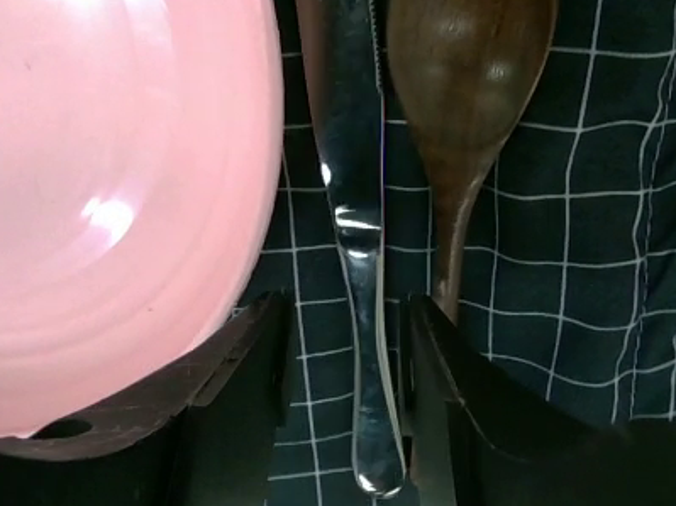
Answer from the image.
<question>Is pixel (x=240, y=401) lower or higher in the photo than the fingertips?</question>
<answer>lower</answer>
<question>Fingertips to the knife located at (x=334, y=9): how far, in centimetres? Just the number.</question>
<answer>6.4</answer>
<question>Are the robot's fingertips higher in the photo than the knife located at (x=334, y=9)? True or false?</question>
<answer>false</answer>
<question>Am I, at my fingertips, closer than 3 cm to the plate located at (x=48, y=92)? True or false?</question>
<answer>false</answer>
